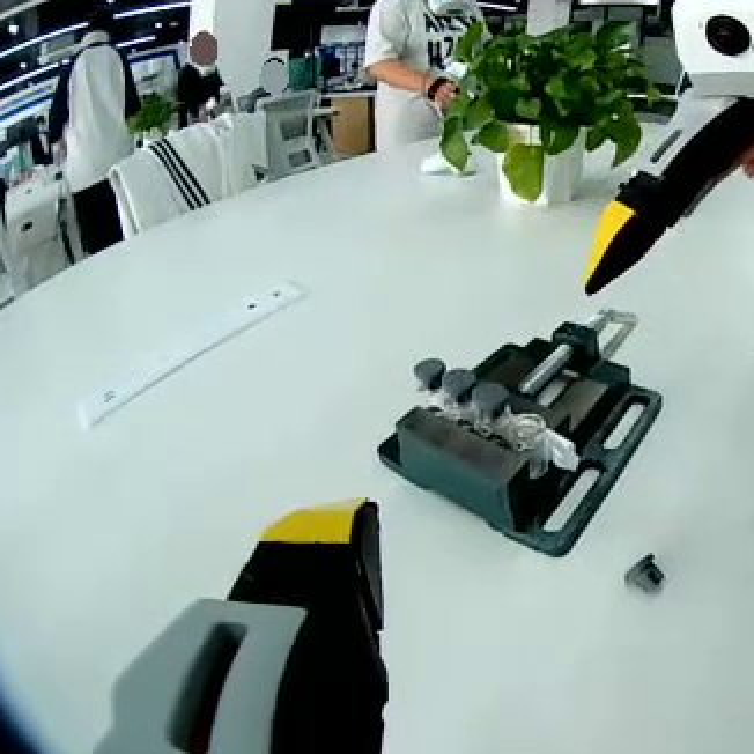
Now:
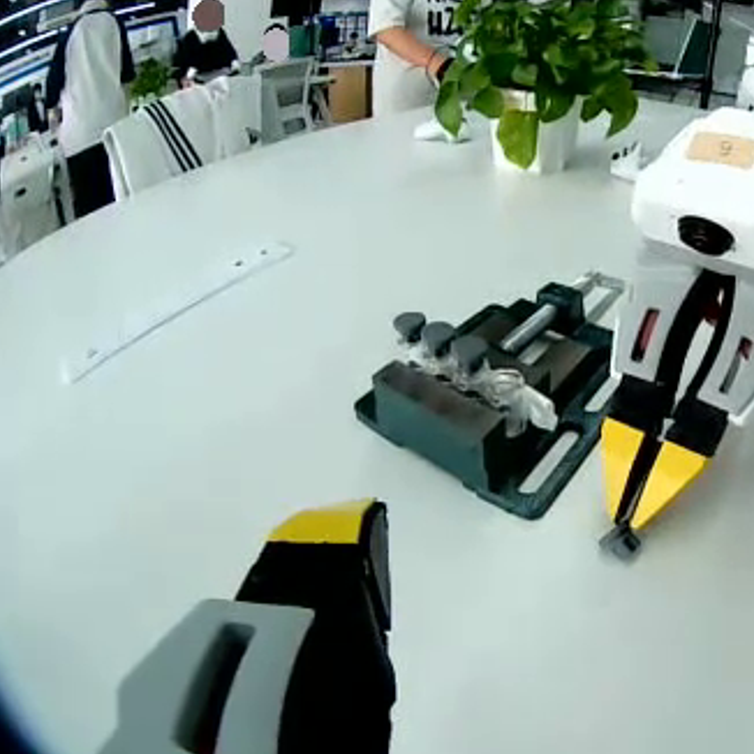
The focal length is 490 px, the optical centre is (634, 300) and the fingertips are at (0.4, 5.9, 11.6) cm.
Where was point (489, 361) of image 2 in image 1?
[510, 407]
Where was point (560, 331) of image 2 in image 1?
[577, 370]
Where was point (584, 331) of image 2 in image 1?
[599, 369]
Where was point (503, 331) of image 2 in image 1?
[521, 373]
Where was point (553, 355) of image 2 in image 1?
[572, 395]
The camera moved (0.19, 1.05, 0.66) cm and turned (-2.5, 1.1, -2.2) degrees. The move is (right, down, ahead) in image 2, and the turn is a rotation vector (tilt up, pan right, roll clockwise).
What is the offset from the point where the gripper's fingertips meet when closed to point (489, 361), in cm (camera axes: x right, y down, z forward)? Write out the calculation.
Same point in image 1: (510, 407)
Lens distortion: too large to triangulate
Depth by eye ≈ 25.9 cm
Right of the camera ≈ -8.0 cm
Down from the camera ≈ 3.4 cm
From the fingertips = (right, down, depth) - fingertips = (-8.0, 3.4, 25.9) - (0.4, 5.9, 11.6) = (-8.4, -2.5, 14.3) cm
Between the fingers? no
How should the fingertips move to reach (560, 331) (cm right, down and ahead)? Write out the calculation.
Same point in image 1: (577, 370)
Lens distortion: small
Without the rotation = (577, 370) rotated by (2.5, -1.1, 2.2) degrees = (566, 346)
Parallax in y = 346 - 331 = 15 px
Pixels from centre = 346 - 300 = 46 px
Depth = (focal length * move down - pixels from centre * move ahead) / parallax = (490 * 1.05 - 46 * 0.66) / 15 = (514.5 - 30.36) / 15 = 484.14 / 15 = 32.3 cm
Right of the camera = (x - centre x) * depth / focal length = (560 - 634) * 32.3 / 490 = -4.9 cm
Down from the camera = (y - centre y) * depth / focal length = (331 - 300) * 32.3 / 490 = 2.0 cm
From the fingertips = (right, down, depth) - fingertips = (-4.9, 2.0, 32.3) - (0.4, 5.9, 11.6) = (-5.3, -3.9, 20.7) cm
Between the fingers? no
